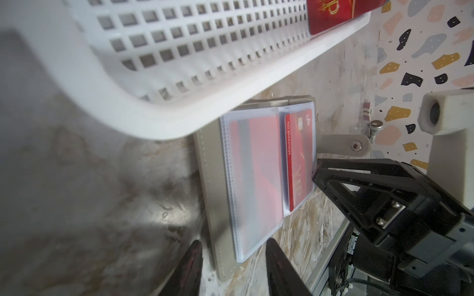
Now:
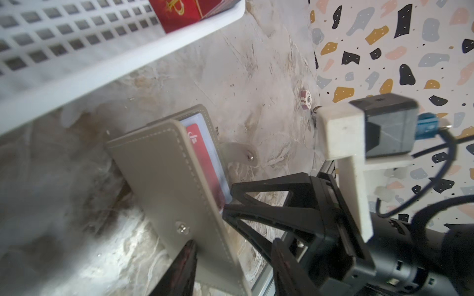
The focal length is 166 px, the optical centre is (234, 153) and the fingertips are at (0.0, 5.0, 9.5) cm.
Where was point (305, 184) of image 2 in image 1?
[393, 165]
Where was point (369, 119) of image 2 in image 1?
out of view
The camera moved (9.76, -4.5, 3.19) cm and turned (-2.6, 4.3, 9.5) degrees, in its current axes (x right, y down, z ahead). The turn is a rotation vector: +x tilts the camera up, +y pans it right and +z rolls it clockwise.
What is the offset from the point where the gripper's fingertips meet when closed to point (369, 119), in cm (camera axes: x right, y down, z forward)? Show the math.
Match in image 1: out of view, so can't triangulate
Estimated depth ≈ 9.1 cm
Right of the camera = (x - centre x) * depth / focal length = (369 - 234) * 9.1 / 166 = 7.4 cm
Down from the camera = (y - centre y) * depth / focal length = (119 - 153) * 9.1 / 166 = -1.9 cm
From the fingertips = (right, down, depth) - fingertips = (7.4, -1.9, 9.1) - (0.0, 5.0, 9.5) = (7.4, -6.9, -0.4) cm
Between the fingers? no
